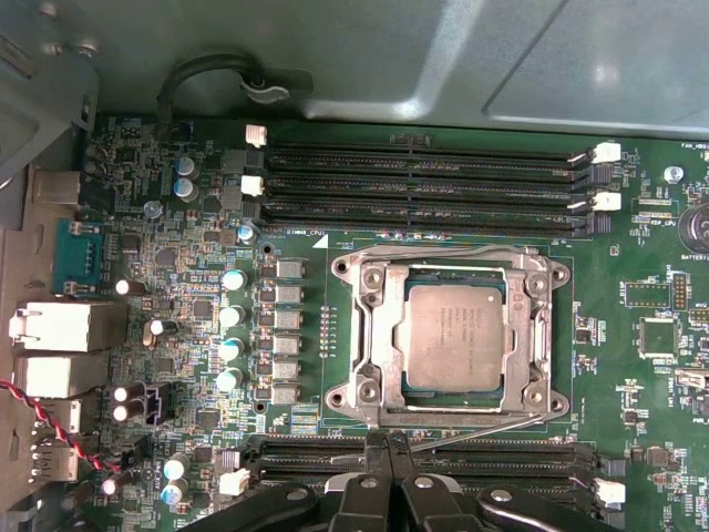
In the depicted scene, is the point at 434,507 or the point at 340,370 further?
the point at 340,370

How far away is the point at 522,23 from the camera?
4.83 inches

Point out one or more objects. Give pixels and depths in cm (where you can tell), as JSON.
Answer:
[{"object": "thin wire lever", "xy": [486, 432]}, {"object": "silver cpu cover", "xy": [371, 334], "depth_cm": 18.1}]

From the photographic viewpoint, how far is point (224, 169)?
18.5 cm

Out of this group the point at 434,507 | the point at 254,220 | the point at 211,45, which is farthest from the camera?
the point at 254,220

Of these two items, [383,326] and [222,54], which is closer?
[222,54]

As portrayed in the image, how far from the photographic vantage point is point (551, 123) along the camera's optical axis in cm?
18.8

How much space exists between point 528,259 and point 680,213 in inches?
2.94

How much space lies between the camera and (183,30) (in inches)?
5.31

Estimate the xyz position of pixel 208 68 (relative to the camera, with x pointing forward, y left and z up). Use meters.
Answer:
(0.147, 0.049, 0.069)

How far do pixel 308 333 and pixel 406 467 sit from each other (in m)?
0.081

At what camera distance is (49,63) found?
0.419 ft

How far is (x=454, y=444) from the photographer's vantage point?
0.182 meters

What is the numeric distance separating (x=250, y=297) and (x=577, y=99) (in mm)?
152

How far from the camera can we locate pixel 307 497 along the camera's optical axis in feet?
0.309

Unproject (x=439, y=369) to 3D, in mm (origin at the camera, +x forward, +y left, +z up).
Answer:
(179, -35, -40)

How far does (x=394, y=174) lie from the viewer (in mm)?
188

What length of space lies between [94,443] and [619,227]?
0.243 meters
